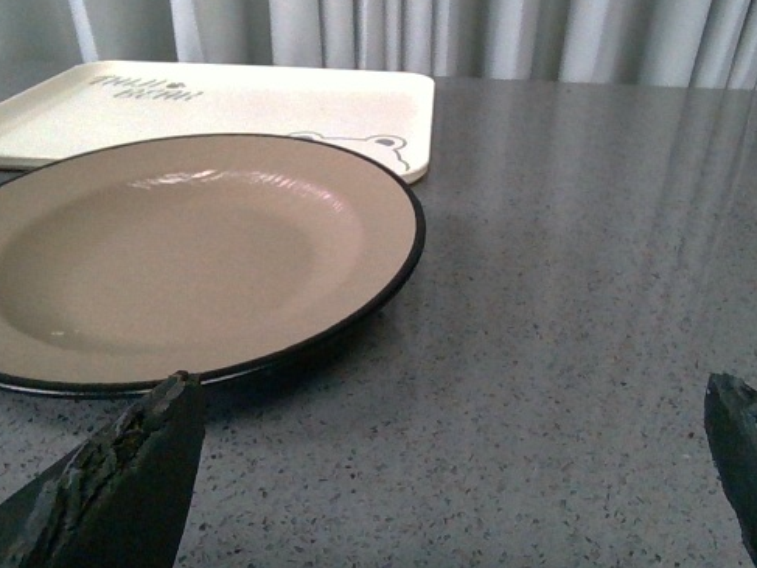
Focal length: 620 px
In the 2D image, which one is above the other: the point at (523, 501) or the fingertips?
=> The fingertips appear above the point at (523, 501) in the 2D image.
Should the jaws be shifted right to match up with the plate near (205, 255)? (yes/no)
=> no
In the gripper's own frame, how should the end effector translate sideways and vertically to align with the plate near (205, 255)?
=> Shift 10.4 cm left and 9.3 cm down.
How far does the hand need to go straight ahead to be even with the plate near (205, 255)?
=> Looks like 20.0 cm.
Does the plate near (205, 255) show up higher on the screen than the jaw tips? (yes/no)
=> Yes.
